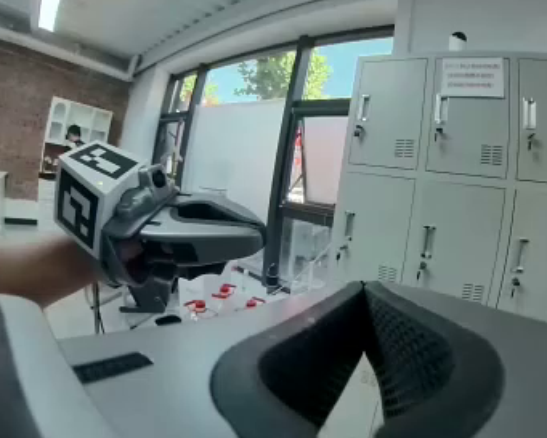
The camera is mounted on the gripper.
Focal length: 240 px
- closest between pixel (255, 289) and the lockers at (472, 190): the lockers at (472, 190)
- farther from viewpoint pixel (273, 50) vs pixel (348, 276): pixel (273, 50)
- pixel (493, 111) camera range: 51 cm
- measured distance pixel (273, 50) to the lockers at (472, 190): 242 cm
- farther item, pixel (151, 228) vs pixel (286, 137): pixel (286, 137)
- dist pixel (348, 276) to pixel (151, 228): 83 cm
- lens-to-pixel (480, 63) distance: 51 cm
